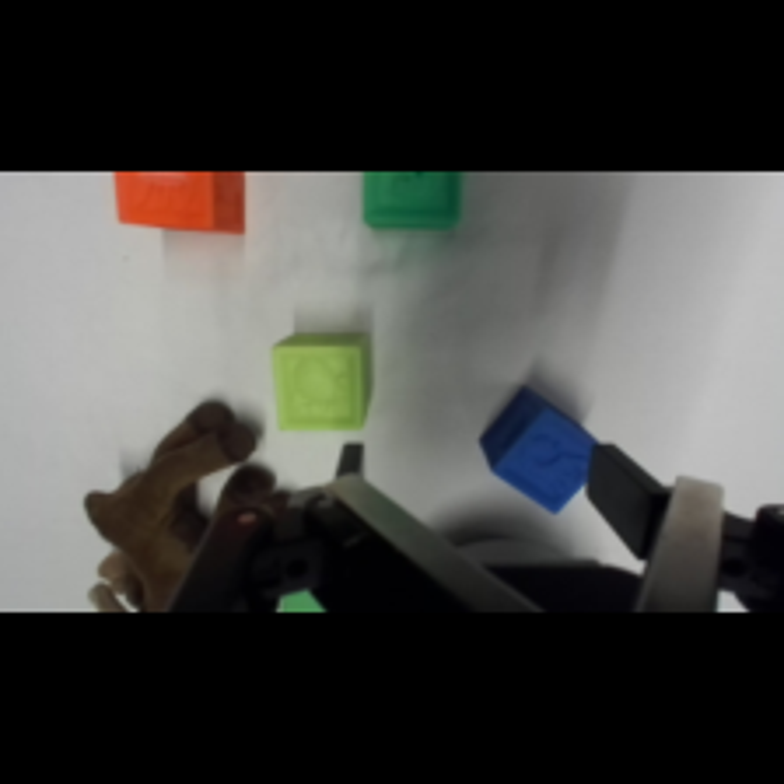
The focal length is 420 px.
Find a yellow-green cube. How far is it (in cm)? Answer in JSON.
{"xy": [323, 379], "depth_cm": 26.8}
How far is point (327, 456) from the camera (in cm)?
33.4
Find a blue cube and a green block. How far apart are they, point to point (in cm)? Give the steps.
Blue cube: at (544, 449), depth ≈ 27.2 cm
Green block: at (414, 197), depth ≈ 23.9 cm
Difference across the image ≈ 16.9 cm
Depth difference = 27.2 - 23.9 = 3.3 cm
Distance = √(difference across the image² + depth difference²) = √(16.9² + 3.3²) = 17.2 cm
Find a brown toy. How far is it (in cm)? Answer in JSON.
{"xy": [176, 509], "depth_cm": 31.6}
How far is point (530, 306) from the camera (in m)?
0.300
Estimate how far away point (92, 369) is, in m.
0.321
